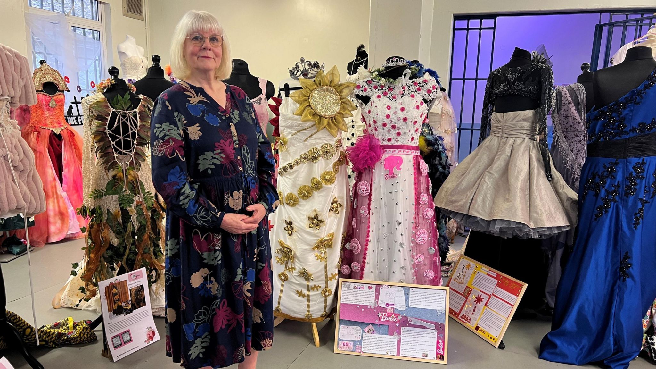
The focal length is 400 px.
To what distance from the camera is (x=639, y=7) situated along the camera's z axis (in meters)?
4.00

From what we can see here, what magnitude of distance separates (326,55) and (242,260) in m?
4.80

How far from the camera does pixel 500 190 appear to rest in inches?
90.0

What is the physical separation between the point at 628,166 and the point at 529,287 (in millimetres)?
1096

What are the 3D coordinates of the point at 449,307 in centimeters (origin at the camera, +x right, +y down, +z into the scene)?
(84, 85, 277)

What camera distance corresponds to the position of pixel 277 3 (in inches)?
234

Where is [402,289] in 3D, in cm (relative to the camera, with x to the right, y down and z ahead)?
(43, 61, 232)

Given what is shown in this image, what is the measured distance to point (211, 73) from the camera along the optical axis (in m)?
1.41

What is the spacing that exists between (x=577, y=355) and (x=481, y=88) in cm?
347

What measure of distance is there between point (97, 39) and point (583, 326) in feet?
22.5

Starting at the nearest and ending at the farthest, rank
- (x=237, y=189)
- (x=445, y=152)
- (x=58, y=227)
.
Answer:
(x=237, y=189) < (x=445, y=152) < (x=58, y=227)

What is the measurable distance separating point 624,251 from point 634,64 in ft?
3.30

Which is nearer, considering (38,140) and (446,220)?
(446,220)

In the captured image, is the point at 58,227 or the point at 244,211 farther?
the point at 58,227

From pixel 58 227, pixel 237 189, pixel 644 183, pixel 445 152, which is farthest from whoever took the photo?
pixel 58 227

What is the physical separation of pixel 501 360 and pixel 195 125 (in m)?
2.08

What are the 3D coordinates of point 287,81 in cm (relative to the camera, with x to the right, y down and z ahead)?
(-26, -66, 255)

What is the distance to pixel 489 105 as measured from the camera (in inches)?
101

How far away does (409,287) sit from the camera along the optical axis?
2324mm

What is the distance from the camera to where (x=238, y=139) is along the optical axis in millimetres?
1425

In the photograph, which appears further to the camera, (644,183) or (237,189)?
(644,183)

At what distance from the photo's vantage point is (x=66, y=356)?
225 centimetres

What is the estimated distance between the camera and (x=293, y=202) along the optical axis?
7.69ft
